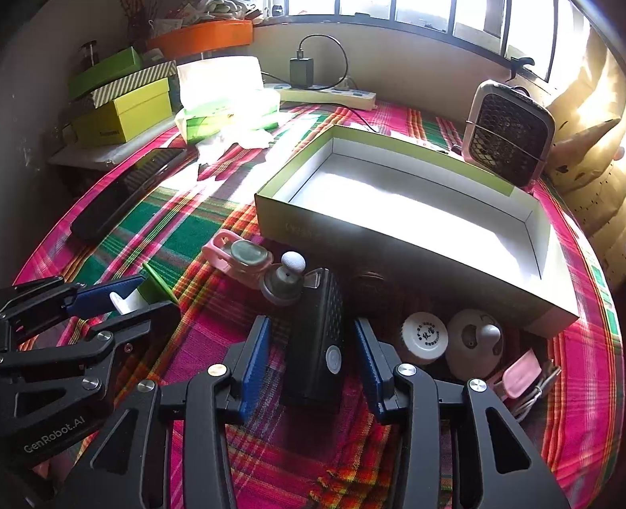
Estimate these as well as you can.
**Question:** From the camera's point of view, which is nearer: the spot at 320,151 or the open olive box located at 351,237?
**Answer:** The open olive box located at 351,237.

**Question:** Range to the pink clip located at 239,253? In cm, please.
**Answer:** 13.2 centimeters.

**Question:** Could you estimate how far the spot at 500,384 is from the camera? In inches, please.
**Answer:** 3.5 inches.

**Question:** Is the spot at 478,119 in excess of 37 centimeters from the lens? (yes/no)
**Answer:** No.

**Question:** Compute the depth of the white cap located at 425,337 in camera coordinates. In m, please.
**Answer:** 0.107 meters.

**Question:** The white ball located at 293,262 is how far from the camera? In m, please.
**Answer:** 0.120 meters.

